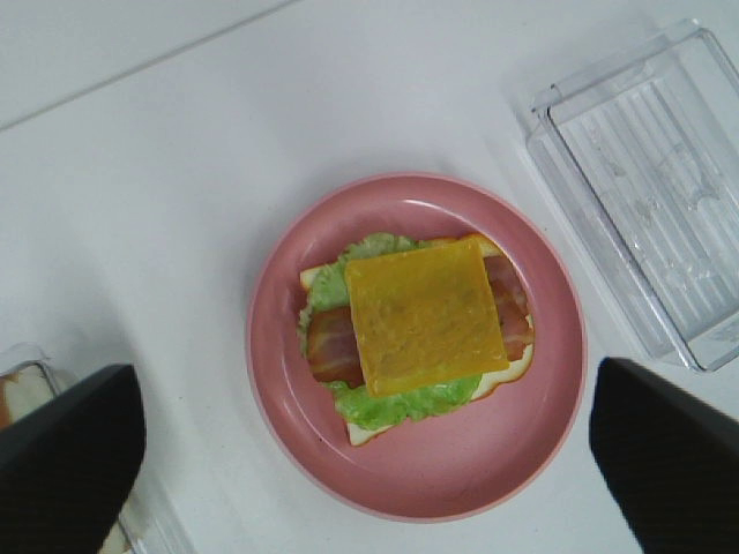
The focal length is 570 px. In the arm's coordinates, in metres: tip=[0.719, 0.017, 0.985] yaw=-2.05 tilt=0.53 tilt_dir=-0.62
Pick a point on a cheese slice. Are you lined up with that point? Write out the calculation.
Cheese slice: at (424, 314)
Going straight down, the gripper lands at: (328, 365)
Offset right in the picture ≈ 0.055 m
Offset up in the picture ≈ 0.030 m
Picture right, in the arm's axes = (cos(yaw), sin(yaw)) = (cos(-2.05), sin(-2.05)) = (-0.461, -0.887)
Picture up, in the arm's axes = (-sin(yaw), cos(yaw)) = (0.887, -0.461)
Move = offset right × picture right + offset up × picture up = 0.055 × (-0.461, -0.887) + 0.030 × (0.887, -0.461) = (0.001, -0.063) m
Goal = tip + move = (0.719, 0.017) + (0.001, -0.063) = (0.720, -0.046) m
Distance to move = √(0.001² + (-0.063)²) = 0.063 m
Lined up (within 0.02 m)? 0.063 ≥ 0.02, so no
